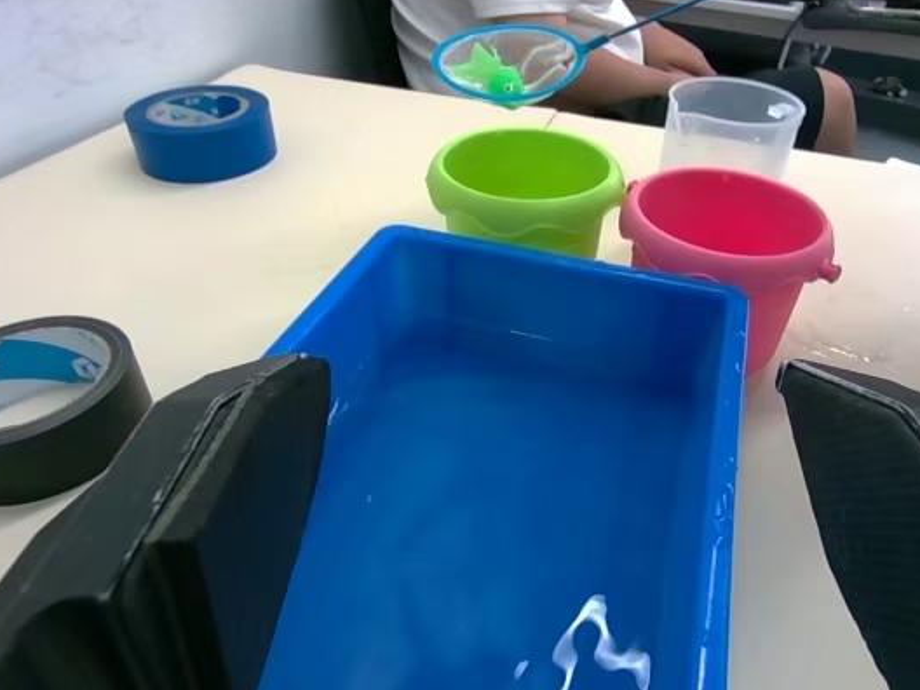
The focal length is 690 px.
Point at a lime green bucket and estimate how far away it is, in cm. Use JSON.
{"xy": [556, 180], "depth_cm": 43.5}
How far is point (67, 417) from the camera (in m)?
0.28
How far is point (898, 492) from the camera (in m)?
0.07
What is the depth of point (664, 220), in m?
0.40
